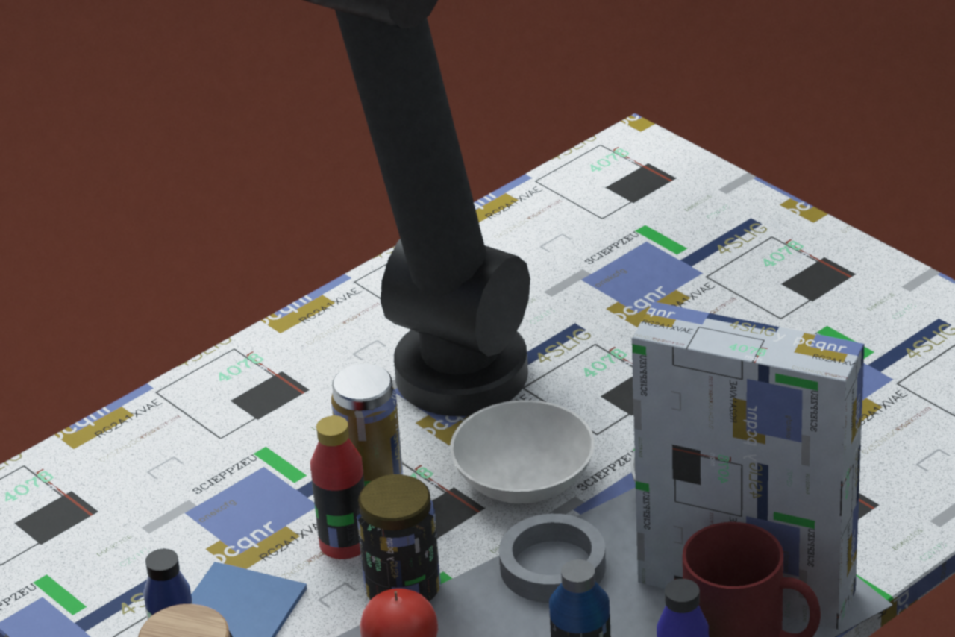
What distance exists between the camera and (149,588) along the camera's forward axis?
254.5cm

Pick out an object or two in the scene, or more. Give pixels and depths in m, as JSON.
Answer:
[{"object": "tile", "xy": [248, 599], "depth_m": 2.667}, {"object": "bottle", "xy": [579, 603], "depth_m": 2.496}]

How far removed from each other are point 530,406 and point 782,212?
0.478m

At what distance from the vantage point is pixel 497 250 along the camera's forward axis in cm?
284.4

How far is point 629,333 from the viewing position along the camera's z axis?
2982 millimetres

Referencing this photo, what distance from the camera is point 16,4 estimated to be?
217.55 inches

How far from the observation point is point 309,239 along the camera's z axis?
15.815 feet

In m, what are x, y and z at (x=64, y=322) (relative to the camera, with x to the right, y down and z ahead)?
(-0.685, 0.007, 4.665)

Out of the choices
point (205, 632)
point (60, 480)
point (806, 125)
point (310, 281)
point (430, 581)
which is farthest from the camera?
point (806, 125)

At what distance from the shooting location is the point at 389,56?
2577 millimetres

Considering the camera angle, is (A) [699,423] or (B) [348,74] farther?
(B) [348,74]

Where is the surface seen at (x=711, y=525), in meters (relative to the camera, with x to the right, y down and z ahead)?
(0.213, 0.188, 2.554)

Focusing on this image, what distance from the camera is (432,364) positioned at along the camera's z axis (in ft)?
9.484

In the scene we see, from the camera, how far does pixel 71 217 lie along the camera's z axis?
4.915 metres

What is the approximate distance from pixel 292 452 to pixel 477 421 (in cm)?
19.4

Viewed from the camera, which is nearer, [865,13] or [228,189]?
[228,189]

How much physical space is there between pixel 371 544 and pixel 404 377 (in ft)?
1.060

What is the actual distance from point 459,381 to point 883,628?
51.18 inches
